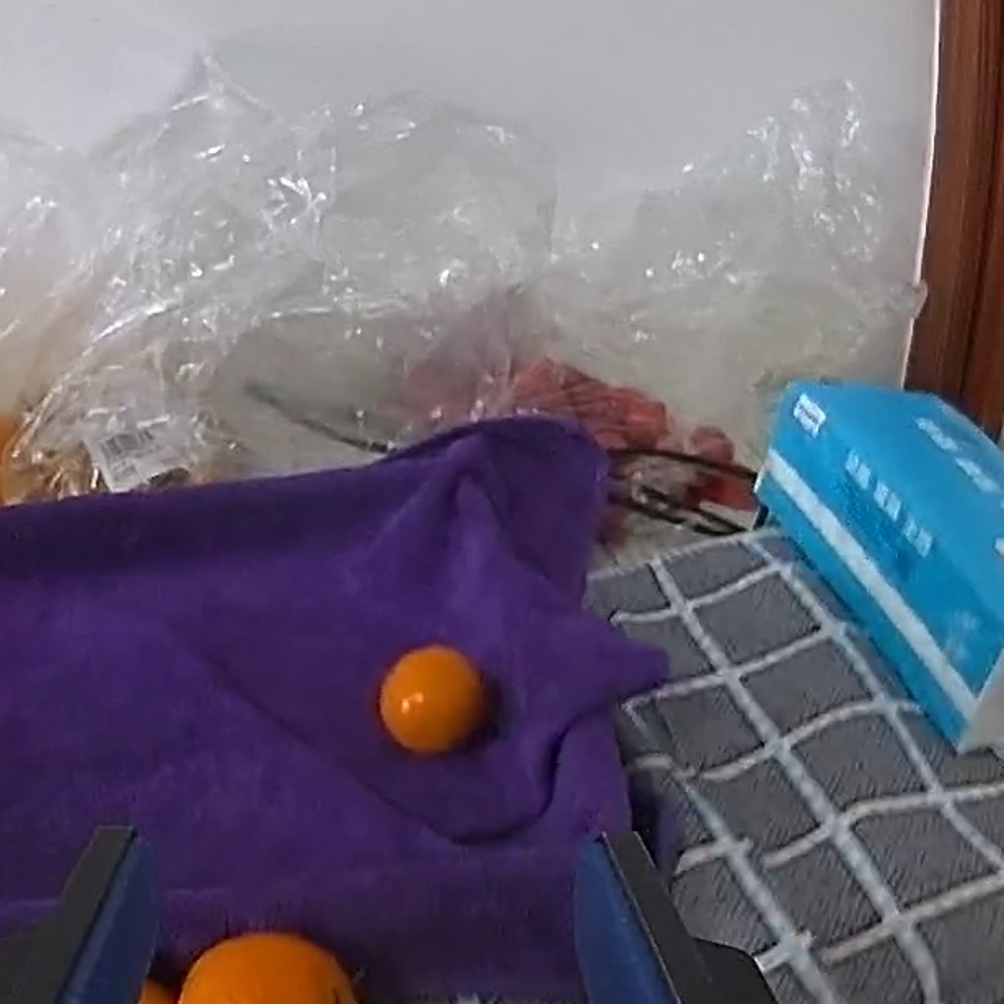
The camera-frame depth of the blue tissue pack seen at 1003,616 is 10.3 inches.
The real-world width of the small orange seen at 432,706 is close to 1.3 inches.
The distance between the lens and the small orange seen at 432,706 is 11.7 inches.
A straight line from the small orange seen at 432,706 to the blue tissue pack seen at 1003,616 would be 7.0 inches long.
